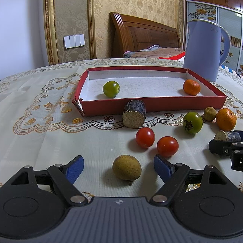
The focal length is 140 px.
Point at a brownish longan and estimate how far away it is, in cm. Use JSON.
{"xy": [126, 168], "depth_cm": 13.2}
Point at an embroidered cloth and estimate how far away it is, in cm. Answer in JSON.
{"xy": [27, 142], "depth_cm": 18.6}
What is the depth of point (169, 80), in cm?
38.3
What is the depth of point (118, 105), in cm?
22.4
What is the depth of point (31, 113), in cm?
25.3
